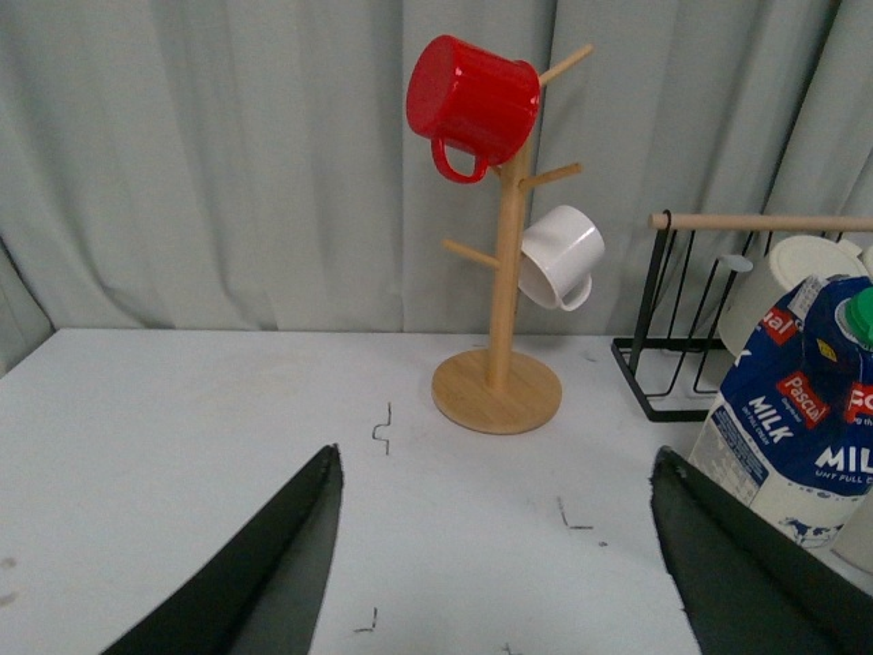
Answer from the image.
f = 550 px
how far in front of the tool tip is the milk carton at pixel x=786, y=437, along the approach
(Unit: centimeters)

In the pointing direction, the distance still to close between the jaws and the milk carton at pixel x=786, y=437 is 15.6 cm.

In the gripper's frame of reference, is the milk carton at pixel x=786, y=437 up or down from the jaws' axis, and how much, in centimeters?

The gripper's vertical error to the milk carton at pixel x=786, y=437, expressed in its own frame, is 13.1 cm down.

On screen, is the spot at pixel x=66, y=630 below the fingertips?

Yes.

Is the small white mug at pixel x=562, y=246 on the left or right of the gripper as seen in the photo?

To grasp the small white mug at pixel x=562, y=246, the jaws have to slide right.

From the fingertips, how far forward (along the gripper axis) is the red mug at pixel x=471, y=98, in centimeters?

The forward distance from the fingertips along the approach axis to the red mug at pixel x=471, y=98 is 29.2 cm.

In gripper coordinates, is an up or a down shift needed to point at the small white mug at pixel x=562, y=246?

To aim directly at the small white mug at pixel x=562, y=246, the end effector must shift, in its own frame, down.

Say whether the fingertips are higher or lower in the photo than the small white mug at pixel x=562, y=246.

The fingertips are lower in the photo.

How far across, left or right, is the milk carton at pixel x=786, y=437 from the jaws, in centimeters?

Measured sideways from the fingers, the position of the milk carton at pixel x=786, y=437 is 18.7 cm right.

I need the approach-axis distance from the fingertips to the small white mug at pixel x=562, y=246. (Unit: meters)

Along the tool axis, the small white mug at pixel x=562, y=246 sits beyond the tool tip by 0.357 m.

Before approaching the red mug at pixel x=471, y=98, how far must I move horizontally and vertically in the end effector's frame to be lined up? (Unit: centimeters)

To center the red mug at pixel x=471, y=98 on the tool axis, the gripper moves 1.3 cm right and 2.8 cm up.

